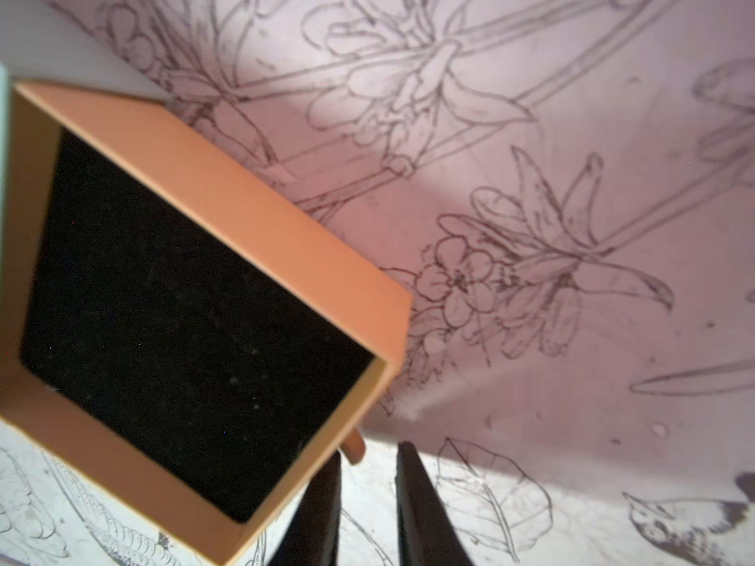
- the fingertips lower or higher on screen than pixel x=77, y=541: higher
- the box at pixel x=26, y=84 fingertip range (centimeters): 10.8
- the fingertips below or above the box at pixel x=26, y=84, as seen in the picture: below
